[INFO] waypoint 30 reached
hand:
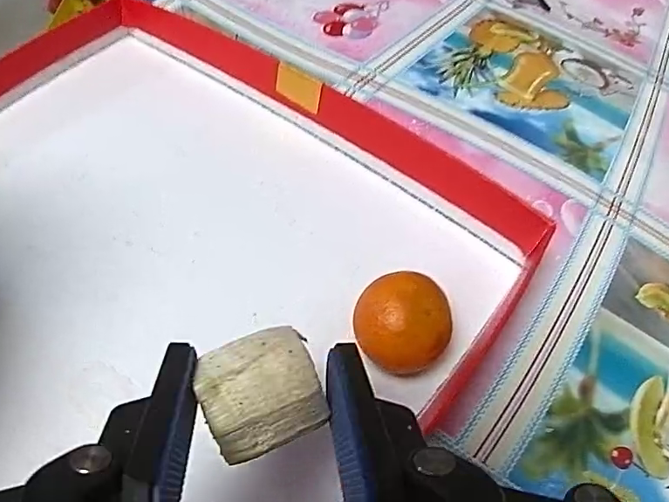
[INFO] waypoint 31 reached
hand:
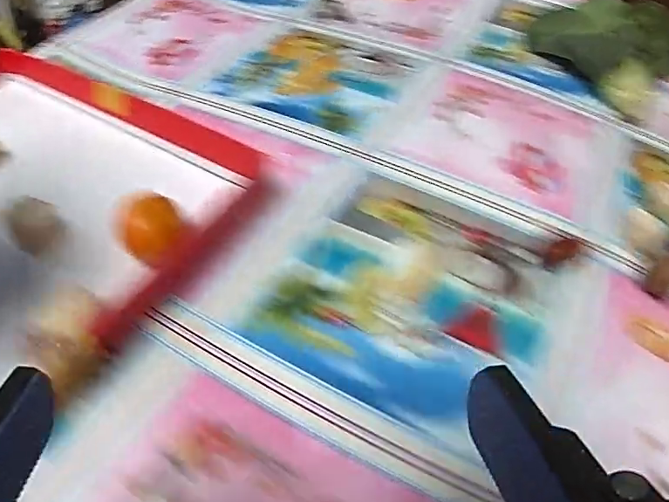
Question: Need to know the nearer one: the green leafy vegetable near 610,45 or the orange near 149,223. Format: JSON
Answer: {"estimate": "orange"}

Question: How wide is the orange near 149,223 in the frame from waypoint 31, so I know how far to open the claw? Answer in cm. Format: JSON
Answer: {"estimate_cm": 3.0}

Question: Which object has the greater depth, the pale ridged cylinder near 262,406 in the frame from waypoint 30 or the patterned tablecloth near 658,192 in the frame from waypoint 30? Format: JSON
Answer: {"estimate": "patterned tablecloth"}

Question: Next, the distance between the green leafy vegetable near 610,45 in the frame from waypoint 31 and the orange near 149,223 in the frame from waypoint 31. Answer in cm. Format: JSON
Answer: {"estimate_cm": 33.1}

